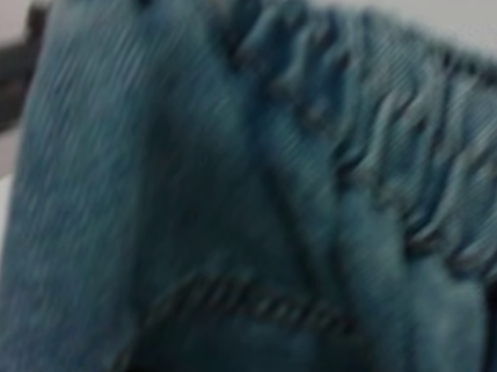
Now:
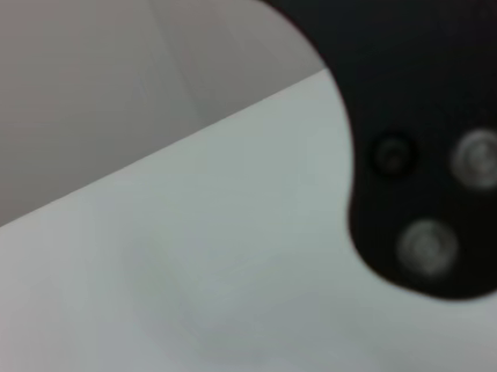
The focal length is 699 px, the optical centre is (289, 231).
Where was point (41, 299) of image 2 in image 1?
out of view
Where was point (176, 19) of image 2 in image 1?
out of view
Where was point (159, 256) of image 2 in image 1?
out of view
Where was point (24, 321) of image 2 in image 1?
out of view
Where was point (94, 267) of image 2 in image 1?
out of view
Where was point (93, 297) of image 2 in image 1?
out of view
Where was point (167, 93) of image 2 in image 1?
out of view
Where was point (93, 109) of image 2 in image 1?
out of view
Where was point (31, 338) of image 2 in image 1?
out of view
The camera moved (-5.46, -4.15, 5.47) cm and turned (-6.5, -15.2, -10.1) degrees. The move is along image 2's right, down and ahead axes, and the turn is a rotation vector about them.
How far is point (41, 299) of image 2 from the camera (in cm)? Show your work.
Same point in image 1: out of view, so can't triangulate
Depth ≈ 53.3 cm
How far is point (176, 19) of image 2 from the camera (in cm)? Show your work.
Same point in image 1: out of view, so can't triangulate
Depth ≈ 81.5 cm
